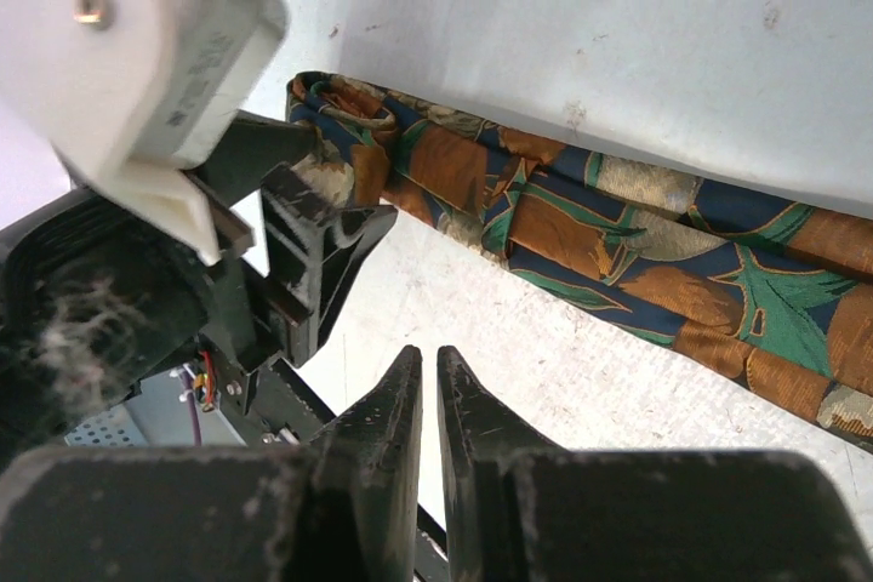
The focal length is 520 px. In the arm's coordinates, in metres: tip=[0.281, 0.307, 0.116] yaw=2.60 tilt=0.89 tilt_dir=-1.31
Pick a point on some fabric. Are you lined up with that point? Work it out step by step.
Fabric: at (780, 287)
Going straight down, the gripper lands at: (578, 281)
Error right in the image ≈ 0.069 m
Error up in the image ≈ 0.011 m
Image right, in the arm's axes = (cos(yaw), sin(yaw)) = (cos(2.60), sin(2.60)) = (-0.857, 0.516)
Image up, in the arm's axes = (-sin(yaw), cos(yaw)) = (-0.516, -0.857)
Move = error right × image right + error up × image up = 0.069 × (-0.857, 0.516) + 0.011 × (-0.516, -0.857) = (-0.065, 0.026) m
Goal = tip + move = (0.281, 0.307) + (-0.065, 0.026) = (0.216, 0.333) m
Distance to move = √((-0.065)² + 0.026²) = 0.070 m
Lined up (within 0.02 m)? 0.070 ≥ 0.02, so no
